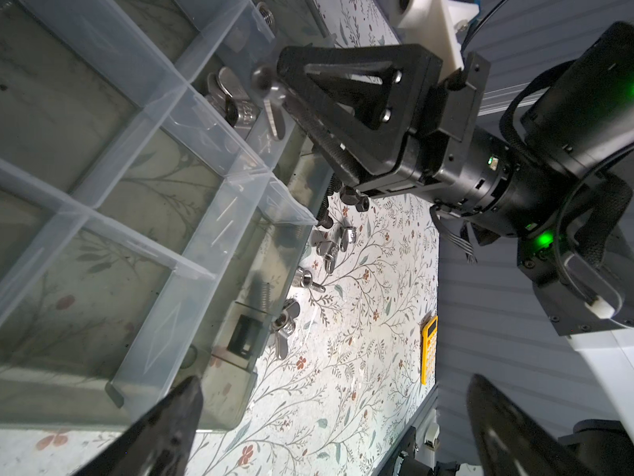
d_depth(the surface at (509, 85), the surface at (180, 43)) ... 44.1 centimetres
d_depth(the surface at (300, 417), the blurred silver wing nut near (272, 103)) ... 13.4 centimetres
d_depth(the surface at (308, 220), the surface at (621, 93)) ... 9.5 centimetres
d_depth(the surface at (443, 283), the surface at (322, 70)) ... 59.8 centimetres
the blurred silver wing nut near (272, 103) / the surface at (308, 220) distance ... 8.8 centimetres
